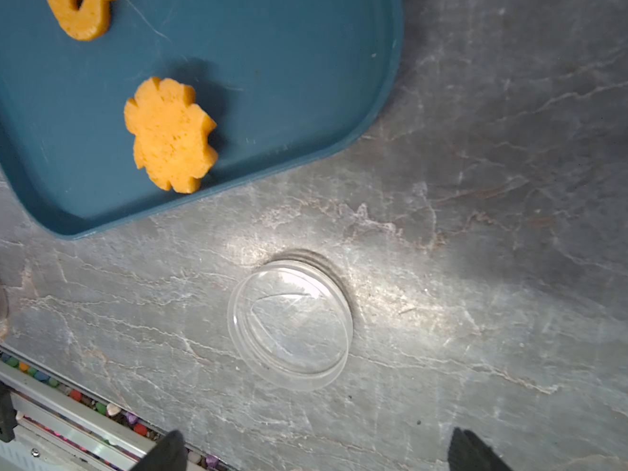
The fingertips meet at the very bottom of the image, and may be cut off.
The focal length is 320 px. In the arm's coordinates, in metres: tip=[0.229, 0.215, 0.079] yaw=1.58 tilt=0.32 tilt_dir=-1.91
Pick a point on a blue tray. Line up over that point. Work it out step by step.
Blue tray: at (287, 62)
Where the gripper would land: (361, 328)
Offset right in the image ~ -0.033 m
Offset up in the image ~ 0.107 m
Image right, in the arm's axes = (cos(yaw), sin(yaw)) = (cos(1.58), sin(1.58)) = (-0.009, 1.000)
Image up, in the arm's axes = (-sin(yaw), cos(yaw)) = (-1.000, -0.009)
Move = offset right * image right + offset up * image up = -0.033 * (-0.009, 1.000) + 0.107 * (-1.000, -0.009) = (-0.107, -0.034) m
New position = tip + move = (0.229, 0.215) + (-0.107, -0.034) = (0.122, 0.181) m
Distance to move = sqrt((-0.107)**2 + (-0.034)**2) = 0.112 m
Lined up before moving (within 0.02 m)? 0.112 >= 0.02, so no
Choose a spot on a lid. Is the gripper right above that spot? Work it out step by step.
Lid: at (290, 316)
Where the gripper would land: (361, 328)
Offset right in the image ~ -0.037 m
Offset up in the image ~ 0.000 m
Image right, in the arm's axes = (cos(yaw), sin(yaw)) = (cos(1.58), sin(1.58)) = (-0.009, 1.000)
Image up, in the arm's axes = (-sin(yaw), cos(yaw)) = (-1.000, -0.009)
Move = offset right * image right + offset up * image up = -0.037 * (-0.009, 1.000) + 0.000 * (-1.000, -0.009) = (0.000, -0.037) m
New position = tip + move = (0.229, 0.215) + (0.000, -0.037) = (0.229, 0.178) m
Distance to move = sqrt(0.000**2 + (-0.037)**2) = 0.037 m
Lined up (within 0.02 m)? 0.037 >= 0.02, so no
